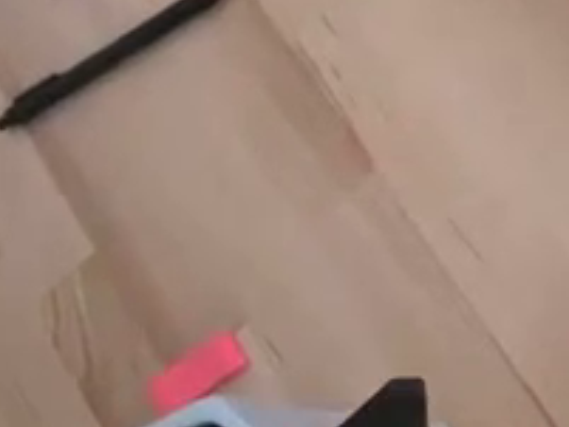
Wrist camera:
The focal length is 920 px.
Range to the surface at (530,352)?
36.7 centimeters.
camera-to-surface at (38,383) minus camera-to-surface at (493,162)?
By about 9.0 centimeters.
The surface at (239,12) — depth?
Around 44.9 centimeters.
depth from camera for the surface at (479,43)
39.3 centimeters or so.
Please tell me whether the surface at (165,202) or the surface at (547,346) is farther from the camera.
The surface at (165,202), I'd say.
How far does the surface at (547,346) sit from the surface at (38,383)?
Looks like 25.4 centimeters.
